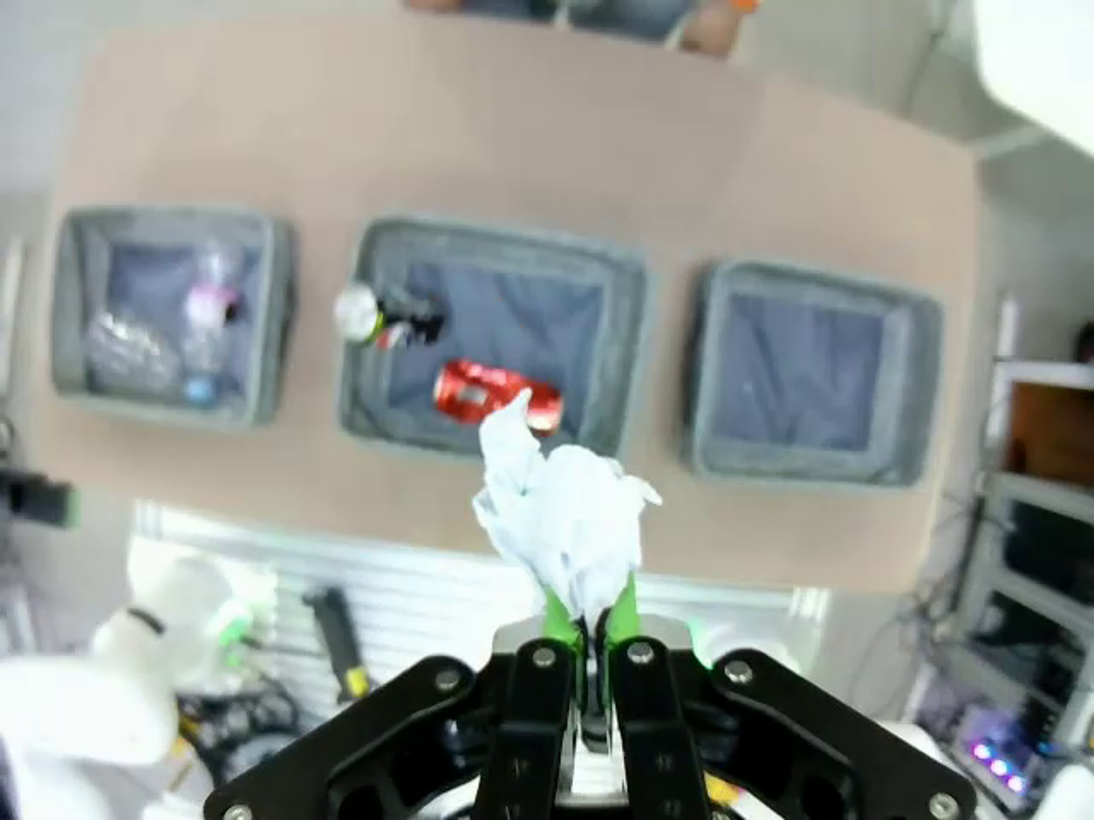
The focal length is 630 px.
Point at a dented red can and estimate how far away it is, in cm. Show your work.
Location: (469, 392)
Edge pixels: (435, 383), (561, 415)
Span in pixels = √((561 − 435)² + (415 − 383)²) = 130 px
Actual span ≈ 12.7 cm
Depth = focal length × actual span / span in pixels = 630 × 12.7 / 130 = 61.5 cm
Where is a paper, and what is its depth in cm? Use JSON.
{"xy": [559, 513], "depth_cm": 12.7}
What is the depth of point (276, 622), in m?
0.826
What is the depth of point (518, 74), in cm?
61.7
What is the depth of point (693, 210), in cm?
64.7
